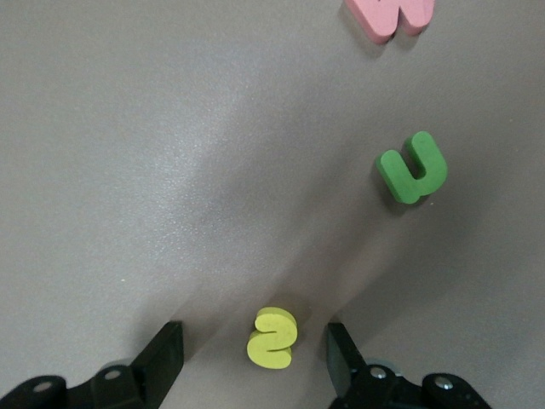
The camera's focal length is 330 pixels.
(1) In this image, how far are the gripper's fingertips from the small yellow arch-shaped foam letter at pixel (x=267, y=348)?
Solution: 2.4 cm
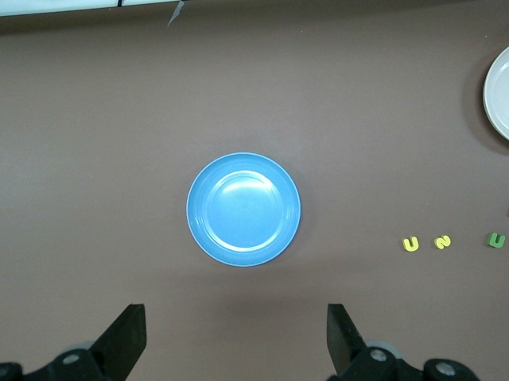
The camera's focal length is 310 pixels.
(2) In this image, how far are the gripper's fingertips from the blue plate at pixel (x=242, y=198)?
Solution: 39.0 cm
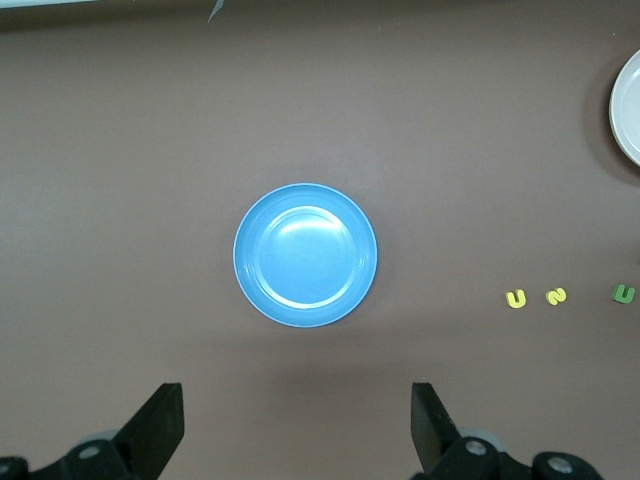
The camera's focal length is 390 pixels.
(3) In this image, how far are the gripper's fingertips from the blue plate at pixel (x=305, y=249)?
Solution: 38.8 cm
